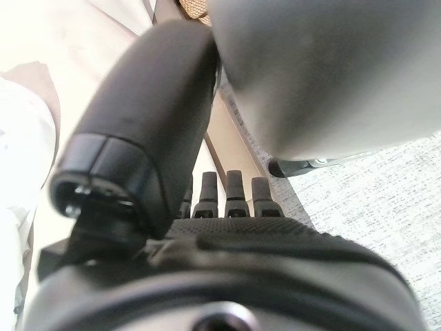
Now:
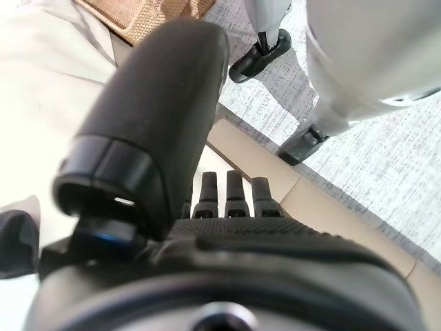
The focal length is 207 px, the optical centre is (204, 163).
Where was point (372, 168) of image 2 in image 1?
[346, 211]
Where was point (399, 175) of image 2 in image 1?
[366, 228]
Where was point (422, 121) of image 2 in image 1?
[414, 189]
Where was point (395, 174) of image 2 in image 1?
[364, 225]
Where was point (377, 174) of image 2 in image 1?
[348, 218]
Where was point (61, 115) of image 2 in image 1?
[73, 39]
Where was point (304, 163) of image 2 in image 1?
[288, 179]
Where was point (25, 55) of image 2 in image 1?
out of view
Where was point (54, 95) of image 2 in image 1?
[75, 17]
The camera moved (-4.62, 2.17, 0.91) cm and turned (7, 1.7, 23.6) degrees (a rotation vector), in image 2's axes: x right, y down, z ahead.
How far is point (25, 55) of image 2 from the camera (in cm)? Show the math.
In image 1: out of view, so can't triangulate
Estimated depth ≈ 39.8 cm
